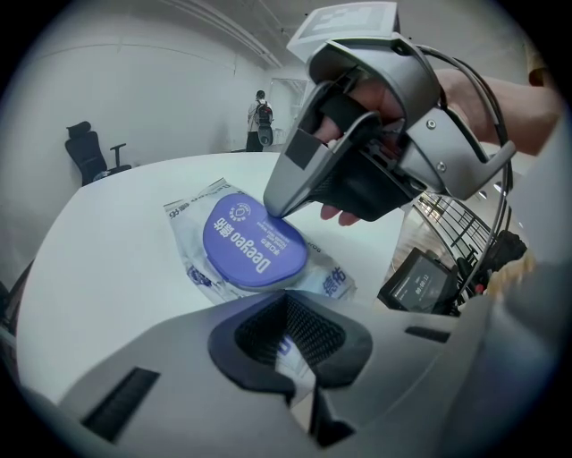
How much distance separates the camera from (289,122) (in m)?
3.435

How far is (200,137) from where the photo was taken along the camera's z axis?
2.159 metres

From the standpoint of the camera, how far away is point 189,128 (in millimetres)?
1834

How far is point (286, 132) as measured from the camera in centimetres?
364.0

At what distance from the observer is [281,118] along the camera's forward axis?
11.255 feet

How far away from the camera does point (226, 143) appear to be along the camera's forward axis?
9.558 feet

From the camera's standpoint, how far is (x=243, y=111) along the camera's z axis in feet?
9.226

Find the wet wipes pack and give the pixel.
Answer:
(192, 260)

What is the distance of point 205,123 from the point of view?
81.53 inches
